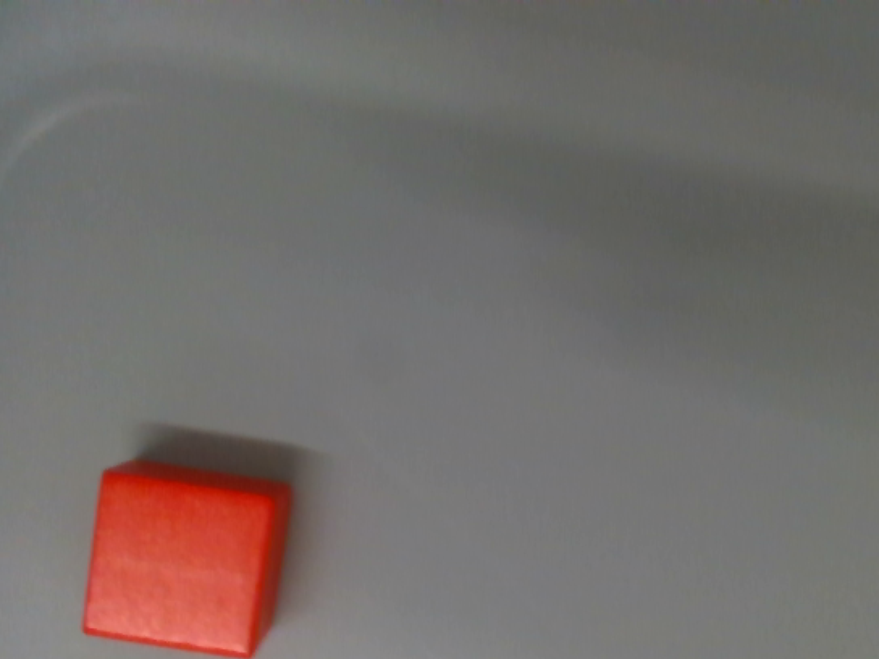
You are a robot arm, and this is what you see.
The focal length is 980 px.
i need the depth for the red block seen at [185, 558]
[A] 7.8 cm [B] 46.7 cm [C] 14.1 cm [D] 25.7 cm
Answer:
D
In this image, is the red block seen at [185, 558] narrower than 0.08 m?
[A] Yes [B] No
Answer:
A
